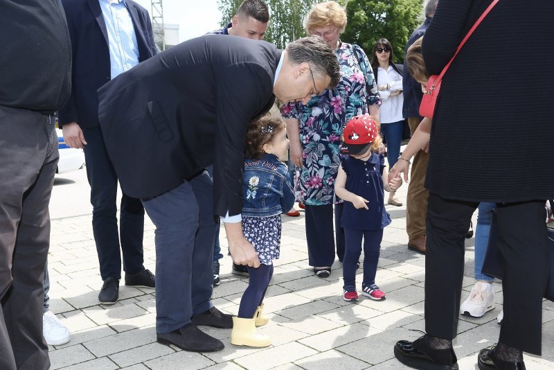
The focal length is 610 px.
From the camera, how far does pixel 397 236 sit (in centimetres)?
604

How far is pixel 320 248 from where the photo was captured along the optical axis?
472 centimetres

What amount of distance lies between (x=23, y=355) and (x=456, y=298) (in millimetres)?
2021

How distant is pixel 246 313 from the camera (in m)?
3.39

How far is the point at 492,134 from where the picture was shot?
264 cm

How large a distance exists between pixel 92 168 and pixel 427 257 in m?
2.37

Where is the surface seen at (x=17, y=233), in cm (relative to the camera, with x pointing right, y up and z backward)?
(-111, -21, -260)

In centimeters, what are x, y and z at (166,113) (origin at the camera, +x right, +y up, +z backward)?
(-55, 35, -302)

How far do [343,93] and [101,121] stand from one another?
2.08 metres

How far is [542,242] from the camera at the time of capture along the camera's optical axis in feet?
9.07

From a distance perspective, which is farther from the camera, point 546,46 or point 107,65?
point 107,65

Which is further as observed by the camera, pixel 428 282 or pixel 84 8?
pixel 84 8

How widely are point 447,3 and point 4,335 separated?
2.21 m

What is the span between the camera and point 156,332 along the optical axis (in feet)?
11.5

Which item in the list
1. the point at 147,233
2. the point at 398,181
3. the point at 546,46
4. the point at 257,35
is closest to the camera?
the point at 546,46

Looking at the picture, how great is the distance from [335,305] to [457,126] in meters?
1.75

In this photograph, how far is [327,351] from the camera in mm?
3240

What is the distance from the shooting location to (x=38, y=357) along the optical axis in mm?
2727

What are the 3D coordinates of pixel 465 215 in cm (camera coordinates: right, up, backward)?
(89, -15, -287)

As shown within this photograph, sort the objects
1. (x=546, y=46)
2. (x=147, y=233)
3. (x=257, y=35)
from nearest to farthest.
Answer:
(x=546, y=46), (x=257, y=35), (x=147, y=233)

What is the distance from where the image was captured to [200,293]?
3.71 meters

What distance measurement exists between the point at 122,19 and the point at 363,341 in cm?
268
